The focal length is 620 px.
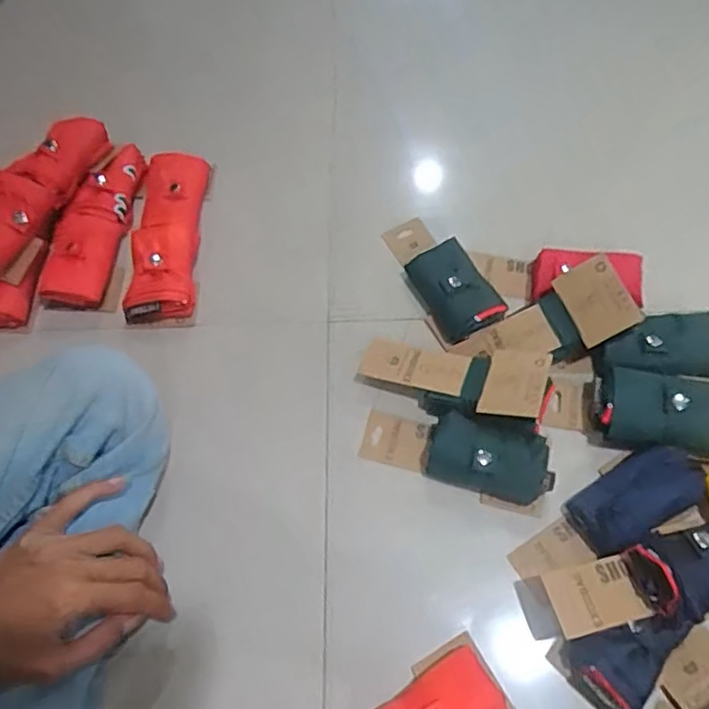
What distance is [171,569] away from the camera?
1.659 feet

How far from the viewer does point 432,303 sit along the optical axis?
579 millimetres

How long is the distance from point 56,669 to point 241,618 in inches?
5.37

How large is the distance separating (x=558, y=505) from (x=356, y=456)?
0.172 m

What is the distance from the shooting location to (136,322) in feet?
2.009

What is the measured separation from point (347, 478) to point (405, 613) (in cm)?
11.6

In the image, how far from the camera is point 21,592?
401 millimetres

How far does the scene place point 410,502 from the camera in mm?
520

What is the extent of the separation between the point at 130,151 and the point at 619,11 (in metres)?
0.979

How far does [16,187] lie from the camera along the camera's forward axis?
618 millimetres

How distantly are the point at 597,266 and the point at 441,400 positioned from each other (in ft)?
0.590

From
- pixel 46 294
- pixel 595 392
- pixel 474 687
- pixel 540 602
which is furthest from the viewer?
pixel 46 294

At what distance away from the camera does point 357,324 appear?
23.38 inches

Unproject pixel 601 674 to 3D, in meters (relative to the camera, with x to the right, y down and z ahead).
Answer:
(0.169, 0.219, 0.425)

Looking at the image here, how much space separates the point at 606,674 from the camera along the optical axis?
427mm

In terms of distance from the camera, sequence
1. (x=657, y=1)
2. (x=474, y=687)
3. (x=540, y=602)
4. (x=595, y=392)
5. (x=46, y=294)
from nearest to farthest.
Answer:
(x=474, y=687)
(x=540, y=602)
(x=595, y=392)
(x=46, y=294)
(x=657, y=1)

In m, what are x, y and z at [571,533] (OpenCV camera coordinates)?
(0.175, 0.145, 0.501)

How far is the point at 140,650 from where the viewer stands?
1.565 feet

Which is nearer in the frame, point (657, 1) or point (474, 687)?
point (474, 687)

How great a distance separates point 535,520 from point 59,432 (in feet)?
1.225

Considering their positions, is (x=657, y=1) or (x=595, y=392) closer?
(x=595, y=392)

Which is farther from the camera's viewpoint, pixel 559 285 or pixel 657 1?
pixel 657 1

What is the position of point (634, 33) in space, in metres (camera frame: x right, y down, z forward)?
(0.549, -0.630, 1.218)
